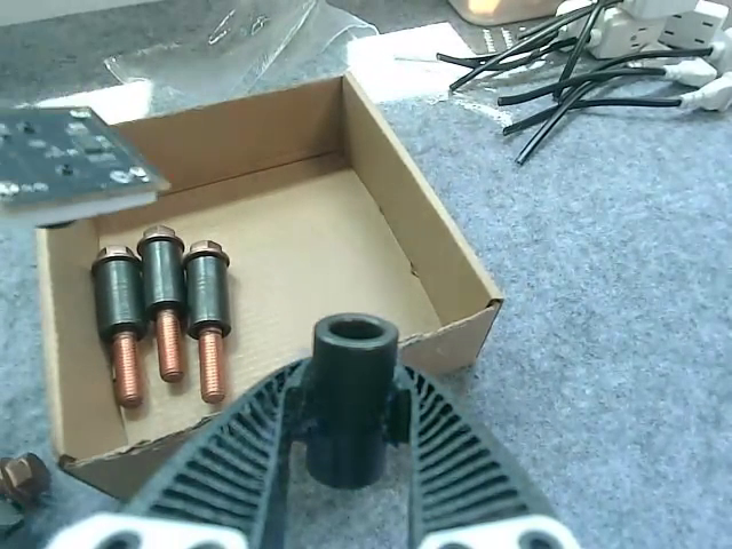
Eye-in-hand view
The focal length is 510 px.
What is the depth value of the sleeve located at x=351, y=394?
About 11.1 cm.

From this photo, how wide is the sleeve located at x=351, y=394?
I'd say 1.9 cm.

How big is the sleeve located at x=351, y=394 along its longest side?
I make the sleeve located at x=351, y=394 about 4.0 cm.

